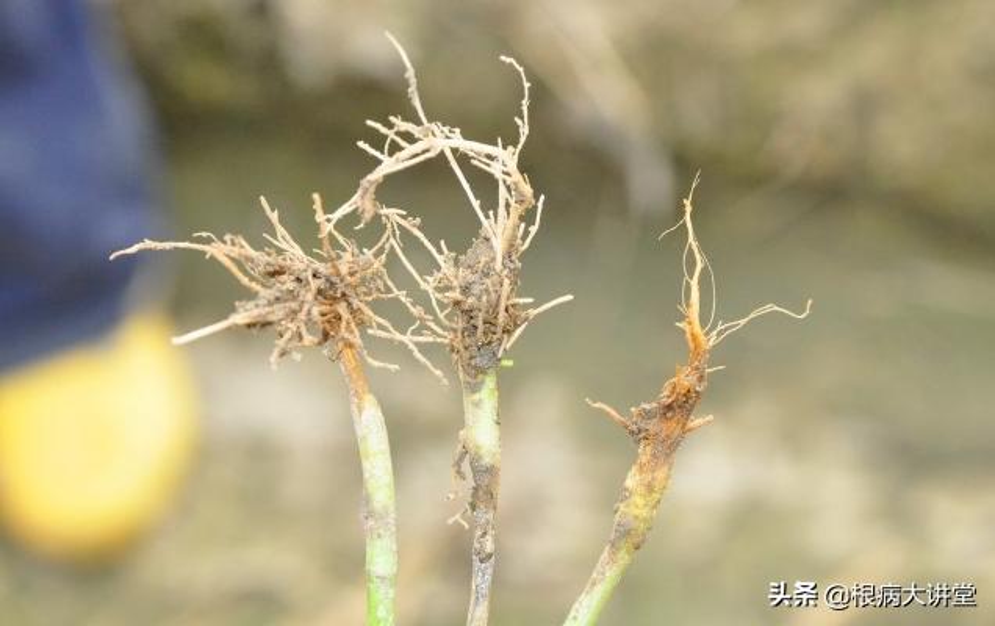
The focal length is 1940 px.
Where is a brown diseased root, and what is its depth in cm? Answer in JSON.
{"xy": [305, 291], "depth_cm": 34.9}
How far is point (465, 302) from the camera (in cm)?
34.3
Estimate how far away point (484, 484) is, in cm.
33.4
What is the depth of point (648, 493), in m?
0.333
